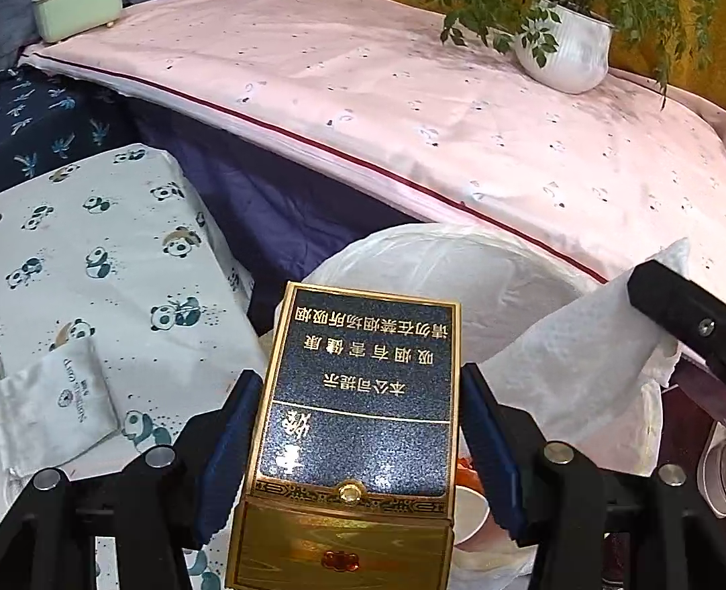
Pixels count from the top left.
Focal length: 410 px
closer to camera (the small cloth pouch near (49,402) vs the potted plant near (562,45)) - the small cloth pouch
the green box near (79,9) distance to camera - 0.511 meters
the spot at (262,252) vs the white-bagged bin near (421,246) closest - the white-bagged bin near (421,246)
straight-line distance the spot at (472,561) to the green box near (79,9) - 0.967 meters
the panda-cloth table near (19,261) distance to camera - 0.252 meters
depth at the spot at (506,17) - 0.474 meters
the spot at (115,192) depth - 0.320 meters
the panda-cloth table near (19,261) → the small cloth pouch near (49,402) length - 0.146 meters
